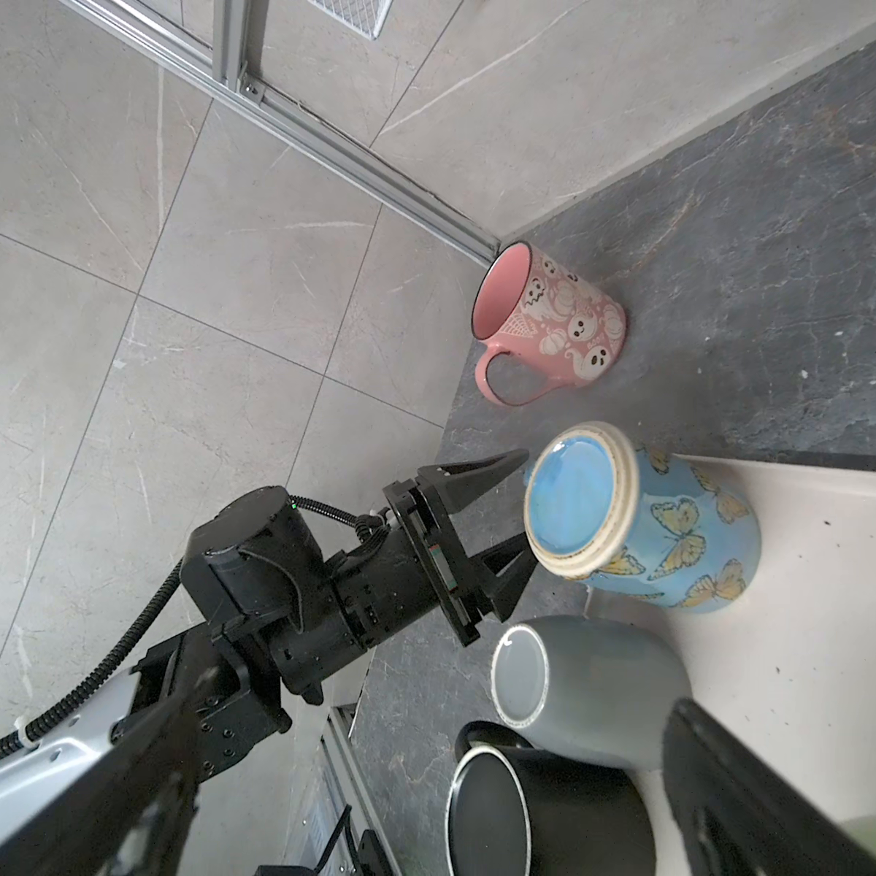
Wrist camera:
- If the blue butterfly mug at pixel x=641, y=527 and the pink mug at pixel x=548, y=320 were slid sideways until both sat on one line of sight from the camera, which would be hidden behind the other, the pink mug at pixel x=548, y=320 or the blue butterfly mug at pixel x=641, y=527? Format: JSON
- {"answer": "the pink mug"}
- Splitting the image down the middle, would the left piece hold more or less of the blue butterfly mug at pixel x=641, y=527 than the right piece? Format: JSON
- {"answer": "less"}
